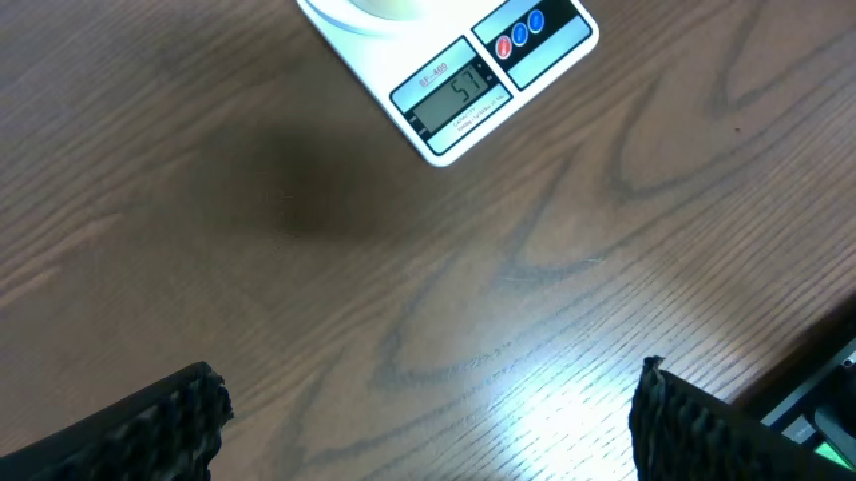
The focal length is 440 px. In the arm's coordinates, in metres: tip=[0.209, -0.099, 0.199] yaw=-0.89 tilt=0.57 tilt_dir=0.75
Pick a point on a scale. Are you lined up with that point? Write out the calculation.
Scale: pixel (452, 64)
Where the gripper would land: (443, 324)
Offset right in the picture ≈ 0.006 m
Offset up in the picture ≈ 0.178 m
Picture right, in the arm's axes = (cos(yaw), sin(yaw)) = (cos(-0.89), sin(-0.89)) = (0.629, -0.777)
Picture up, in the arm's axes = (-sin(yaw), cos(yaw)) = (0.777, 0.629)
Move = offset right · picture right + offset up · picture up = 0.006 · (0.629, -0.777) + 0.178 · (0.777, 0.629) = (0.142, 0.107) m
Target = tip + move = (0.209, -0.099) + (0.142, 0.107) = (0.351, 0.008) m
Distance to move = √(0.142² + 0.107²) = 0.178 m
Lined up (within 0.02 m)? 0.178 ≥ 0.02, so no
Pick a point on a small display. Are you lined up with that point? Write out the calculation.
Small display: pixel (464, 87)
Where the gripper would land: (443, 324)
Offset right in the picture ≈ 0.014 m
Offset up in the picture ≈ 0.162 m
Picture right, in the arm's axes = (cos(yaw), sin(yaw)) = (cos(-0.89), sin(-0.89)) = (0.629, -0.777)
Picture up, in the arm's axes = (-sin(yaw), cos(yaw)) = (0.777, 0.629)
Move = offset right · picture right + offset up · picture up = 0.014 · (0.629, -0.777) + 0.162 · (0.777, 0.629) = (0.135, 0.091) m
Target = tip + move = (0.209, -0.099) + (0.135, 0.091) = (0.344, -0.008) m
Distance to move = √(0.135² + 0.091²) = 0.163 m
Lined up (within 0.02 m)? 0.163 ≥ 0.02, so no
